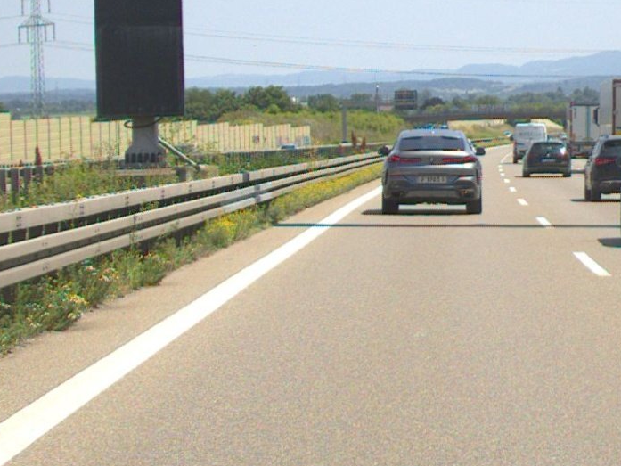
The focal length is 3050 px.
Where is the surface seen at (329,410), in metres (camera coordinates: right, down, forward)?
(0.10, 0.95, 16.51)

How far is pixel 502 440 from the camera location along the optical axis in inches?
587

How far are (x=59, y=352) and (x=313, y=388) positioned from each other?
3201 mm

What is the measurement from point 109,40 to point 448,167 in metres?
8.53

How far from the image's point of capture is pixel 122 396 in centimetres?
1732

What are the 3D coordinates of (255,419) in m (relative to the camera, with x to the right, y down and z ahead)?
(-0.29, 0.97, 16.02)

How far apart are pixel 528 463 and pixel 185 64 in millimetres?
39470

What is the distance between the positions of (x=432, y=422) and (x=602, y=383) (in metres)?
2.72

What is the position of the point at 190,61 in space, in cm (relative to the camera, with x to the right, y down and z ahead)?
(-207, -295, 5285)

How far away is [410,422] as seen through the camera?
15.8m

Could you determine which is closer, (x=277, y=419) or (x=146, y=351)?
(x=277, y=419)

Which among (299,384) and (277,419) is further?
(299,384)

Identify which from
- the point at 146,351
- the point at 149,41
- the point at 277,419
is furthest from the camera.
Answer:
the point at 149,41

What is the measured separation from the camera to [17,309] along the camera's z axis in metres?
22.1

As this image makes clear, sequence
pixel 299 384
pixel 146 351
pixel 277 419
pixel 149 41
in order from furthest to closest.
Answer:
pixel 149 41
pixel 146 351
pixel 299 384
pixel 277 419

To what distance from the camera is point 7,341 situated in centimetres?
2118

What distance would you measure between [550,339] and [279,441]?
753 cm

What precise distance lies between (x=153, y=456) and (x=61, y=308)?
963 cm

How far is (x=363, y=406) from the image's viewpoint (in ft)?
55.1

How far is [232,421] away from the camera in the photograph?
15.9 m

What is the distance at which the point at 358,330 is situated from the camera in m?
23.2

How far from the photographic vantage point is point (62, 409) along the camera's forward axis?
1649 cm

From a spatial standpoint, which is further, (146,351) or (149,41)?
(149,41)
